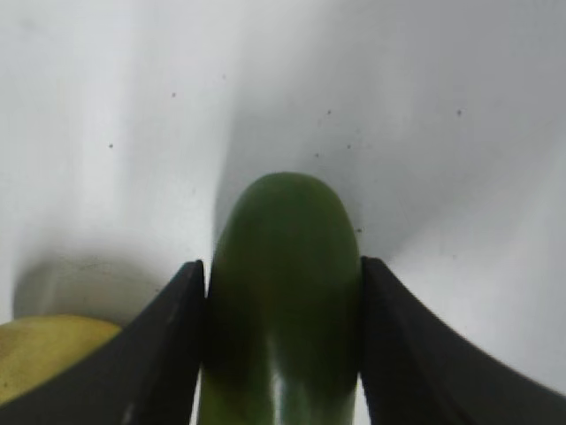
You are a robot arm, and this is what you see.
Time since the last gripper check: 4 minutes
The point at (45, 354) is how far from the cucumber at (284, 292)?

7.0 centimetres

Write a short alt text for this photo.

A rounded dark green object sits between two black gripper fingers over a pale, speckled surface.

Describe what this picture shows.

A close view shows a dark green, round-ended object between black gripper fingers, with part of a yellow object at the lower left and a whitish surface with small dark specks behind them.

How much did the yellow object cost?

I can't tell what the yellow object cost from a photo.

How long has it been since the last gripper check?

4 minutes

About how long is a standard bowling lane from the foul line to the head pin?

It is 60 feet long, or about 18.3 metres.

